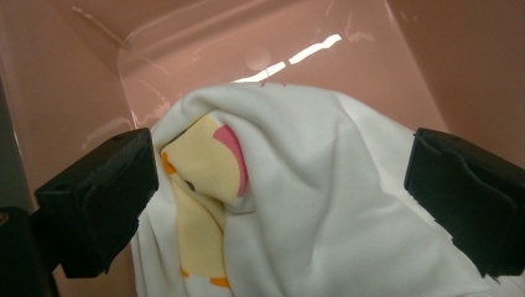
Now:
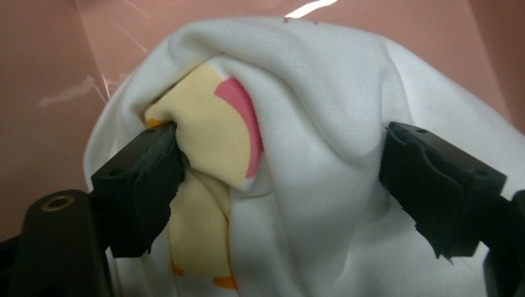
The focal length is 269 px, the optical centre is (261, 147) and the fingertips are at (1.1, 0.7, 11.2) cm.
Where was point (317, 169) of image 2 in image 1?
[286, 190]
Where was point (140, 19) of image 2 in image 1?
[164, 77]
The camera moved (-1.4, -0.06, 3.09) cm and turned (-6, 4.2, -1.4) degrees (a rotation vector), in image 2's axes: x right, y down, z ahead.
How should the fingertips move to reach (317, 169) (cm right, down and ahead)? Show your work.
Same point in image 1: (286, 190)
Lens distortion: small
With the camera's turn undone = (286, 190) rotated by (6, -4.2, 1.4) degrees = (265, 162)
Shift in x = 265 - 317 = -52 px
Pixels from centre = 265 - 261 = 4 px
Depth = (focal length · move right - pixels from centre · move ahead) / shift = (269 · (-1.4) - 4 · 3.09) / (-52) = (-376.6 - 12.36) / (-52) = -388.96 / (-52) = 7.5 cm
Right of the camera = (x - centre x) · depth / focal length = (317 - 261) · 7.5 / 269 = 1.6 cm
Down from the camera = (y - centre y) · depth / focal length = (169 - 147) · 7.5 / 269 = 0.6 cm
Offset = (right, down, depth) - fingertips = (1.6, 0.6, 7.5) - (1.1, 0.7, 11.2) = (0.5, -0.1, -3.7) cm
Between the fingers? maybe
